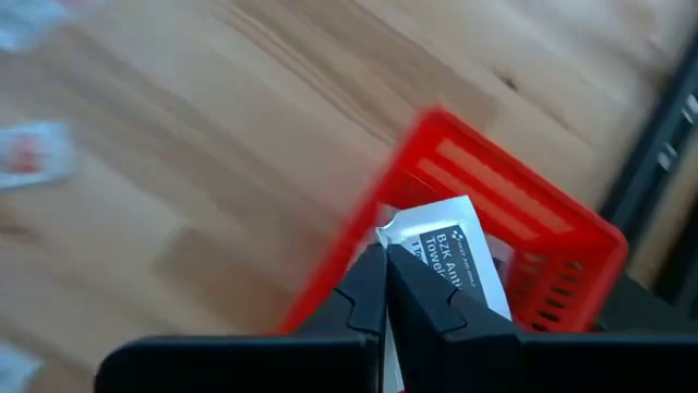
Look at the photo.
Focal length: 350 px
How far does the camera sit from the point at (x=251, y=166)? Tell me briefly. -> I'd say 212mm.
distance from the point at (x=407, y=320) to the point at (x=47, y=178)? Tell me briefly. -> Best guess: 220mm.
what is distance of the point at (x=92, y=323) to the camera
Tell me briefly. -> Looks like 193mm.
So how far away from us is the point at (x=92, y=171) in this picture? Tell me briefly. -> The depth is 198mm.
Which one's nearer, the point at (x=495, y=55) or the point at (x=551, y=304)? Tell me briefly. -> The point at (x=551, y=304) is nearer.
